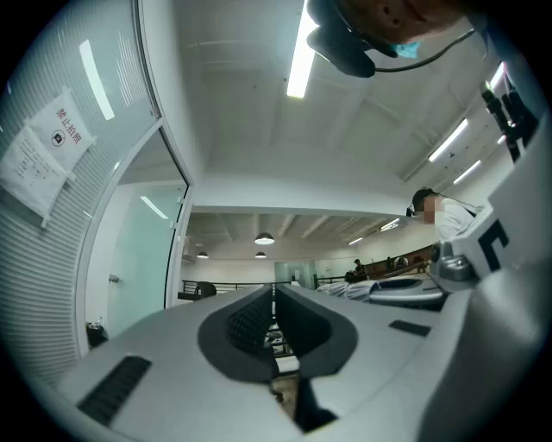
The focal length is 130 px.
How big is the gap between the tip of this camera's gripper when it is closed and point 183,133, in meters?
1.763

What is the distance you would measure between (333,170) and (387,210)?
1435mm

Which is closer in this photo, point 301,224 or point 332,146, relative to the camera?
point 332,146

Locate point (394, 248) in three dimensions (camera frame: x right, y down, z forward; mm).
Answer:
(6025, 1350, 5140)

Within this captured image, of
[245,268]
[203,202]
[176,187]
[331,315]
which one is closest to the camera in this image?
[331,315]

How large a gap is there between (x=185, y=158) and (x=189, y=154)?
11.0cm

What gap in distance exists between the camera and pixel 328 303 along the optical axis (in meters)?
0.066

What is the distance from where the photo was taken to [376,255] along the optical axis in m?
5.865

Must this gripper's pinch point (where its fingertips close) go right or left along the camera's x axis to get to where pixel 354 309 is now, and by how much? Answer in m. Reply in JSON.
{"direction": "right", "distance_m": 0.035}

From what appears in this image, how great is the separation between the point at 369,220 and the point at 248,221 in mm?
5448

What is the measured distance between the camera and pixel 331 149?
8.606 ft

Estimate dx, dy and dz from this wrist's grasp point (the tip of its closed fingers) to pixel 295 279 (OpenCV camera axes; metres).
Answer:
(1.044, 2.966, 6.301)

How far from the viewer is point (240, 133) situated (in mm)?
2093

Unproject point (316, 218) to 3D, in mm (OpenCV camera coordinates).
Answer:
(1786, -114, 5410)

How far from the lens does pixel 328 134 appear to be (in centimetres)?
220.4

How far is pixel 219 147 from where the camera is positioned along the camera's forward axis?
7.197ft

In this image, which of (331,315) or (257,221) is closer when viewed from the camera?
(331,315)

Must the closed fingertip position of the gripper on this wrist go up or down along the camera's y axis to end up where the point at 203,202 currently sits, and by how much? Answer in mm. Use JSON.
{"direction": "up", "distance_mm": 320}

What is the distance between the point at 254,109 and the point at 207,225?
15.160 feet

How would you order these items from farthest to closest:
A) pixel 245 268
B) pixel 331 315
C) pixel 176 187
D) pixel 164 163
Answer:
pixel 245 268, pixel 176 187, pixel 164 163, pixel 331 315

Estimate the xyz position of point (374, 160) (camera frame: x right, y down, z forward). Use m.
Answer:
(2.567, -1.587, 2.691)

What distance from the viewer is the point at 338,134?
218.6 centimetres

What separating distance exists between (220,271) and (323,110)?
270.55 inches

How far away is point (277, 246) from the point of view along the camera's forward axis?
667.9 centimetres

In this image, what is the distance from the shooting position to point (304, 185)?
2095mm

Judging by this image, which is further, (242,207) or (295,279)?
(295,279)

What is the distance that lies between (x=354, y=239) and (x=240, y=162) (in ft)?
23.888
